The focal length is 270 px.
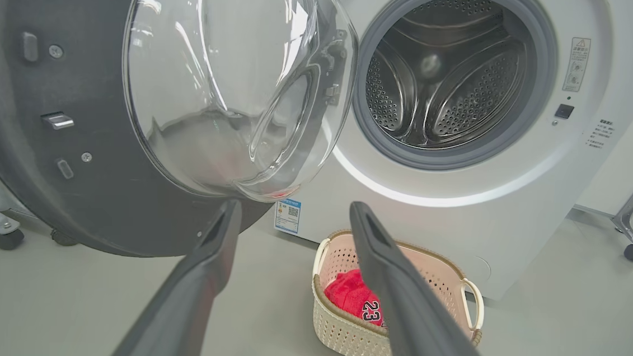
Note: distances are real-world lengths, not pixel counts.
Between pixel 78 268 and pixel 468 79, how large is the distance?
1024 millimetres

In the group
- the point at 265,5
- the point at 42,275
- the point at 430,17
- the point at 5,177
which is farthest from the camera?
the point at 430,17

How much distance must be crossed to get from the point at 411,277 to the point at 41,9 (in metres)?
0.23

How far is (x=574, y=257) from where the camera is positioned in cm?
99.6

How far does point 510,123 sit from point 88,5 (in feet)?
1.95

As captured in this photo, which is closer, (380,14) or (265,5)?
(265,5)

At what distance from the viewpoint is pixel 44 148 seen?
171mm

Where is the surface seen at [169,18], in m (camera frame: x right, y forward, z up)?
(-0.111, 0.200, 0.122)

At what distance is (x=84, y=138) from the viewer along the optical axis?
0.624ft

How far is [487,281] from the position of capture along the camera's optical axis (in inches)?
26.30

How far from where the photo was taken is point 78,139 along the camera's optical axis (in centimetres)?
18.7

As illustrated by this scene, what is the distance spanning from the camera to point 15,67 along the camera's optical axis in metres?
0.14

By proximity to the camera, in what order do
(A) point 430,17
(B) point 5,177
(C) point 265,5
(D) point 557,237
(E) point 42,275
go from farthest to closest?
(D) point 557,237 > (A) point 430,17 > (E) point 42,275 > (C) point 265,5 > (B) point 5,177

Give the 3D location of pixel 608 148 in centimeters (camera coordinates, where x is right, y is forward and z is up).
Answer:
(48.7, 45.8, 4.9)

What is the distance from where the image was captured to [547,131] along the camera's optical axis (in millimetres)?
487

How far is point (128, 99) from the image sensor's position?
0.21 meters

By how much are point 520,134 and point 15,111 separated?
0.66 m

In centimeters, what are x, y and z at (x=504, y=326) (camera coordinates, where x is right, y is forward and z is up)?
(45.8, 66.5, -36.1)

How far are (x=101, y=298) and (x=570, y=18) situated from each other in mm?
887

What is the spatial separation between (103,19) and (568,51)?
60.2cm

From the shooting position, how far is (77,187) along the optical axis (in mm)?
197

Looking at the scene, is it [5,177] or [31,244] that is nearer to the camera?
[5,177]
